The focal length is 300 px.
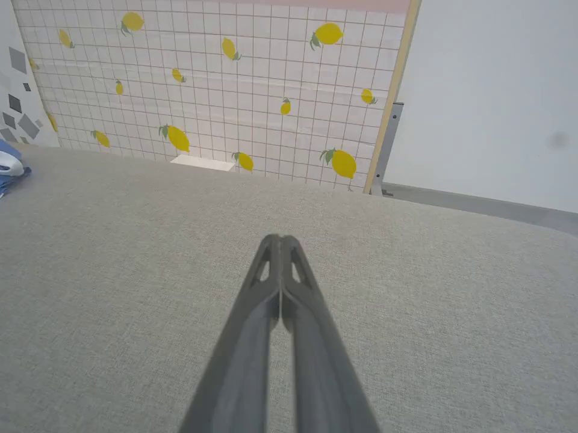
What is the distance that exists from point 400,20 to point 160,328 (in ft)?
2.789

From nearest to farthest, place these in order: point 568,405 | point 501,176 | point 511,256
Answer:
point 568,405 → point 511,256 → point 501,176

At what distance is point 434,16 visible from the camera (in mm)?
855

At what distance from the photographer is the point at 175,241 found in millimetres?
331

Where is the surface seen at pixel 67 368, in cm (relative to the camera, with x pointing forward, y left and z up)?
(21.4, 17.0, -11.8)

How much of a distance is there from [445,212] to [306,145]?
573 millimetres

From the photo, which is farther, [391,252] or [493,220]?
[493,220]

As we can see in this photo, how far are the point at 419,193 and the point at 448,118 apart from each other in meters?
0.283

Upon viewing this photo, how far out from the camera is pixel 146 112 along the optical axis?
100.2cm

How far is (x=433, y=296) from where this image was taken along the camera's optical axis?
0.301 metres

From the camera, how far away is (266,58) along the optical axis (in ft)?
2.747

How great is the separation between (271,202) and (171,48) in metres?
0.742

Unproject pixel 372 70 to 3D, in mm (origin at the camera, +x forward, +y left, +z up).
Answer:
(805, -226, 392)

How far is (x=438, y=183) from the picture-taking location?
3.661 ft

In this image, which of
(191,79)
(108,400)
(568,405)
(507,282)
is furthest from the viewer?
(191,79)

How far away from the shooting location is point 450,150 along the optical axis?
104.4cm

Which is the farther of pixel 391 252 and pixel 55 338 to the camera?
pixel 391 252

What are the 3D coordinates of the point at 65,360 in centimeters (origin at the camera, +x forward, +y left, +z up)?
(21.8, 17.5, -11.3)

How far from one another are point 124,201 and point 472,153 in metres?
1.082

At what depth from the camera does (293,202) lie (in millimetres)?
429

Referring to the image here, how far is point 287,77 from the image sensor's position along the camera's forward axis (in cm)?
85.5

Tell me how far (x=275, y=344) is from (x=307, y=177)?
0.805 m

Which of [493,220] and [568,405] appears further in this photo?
[493,220]
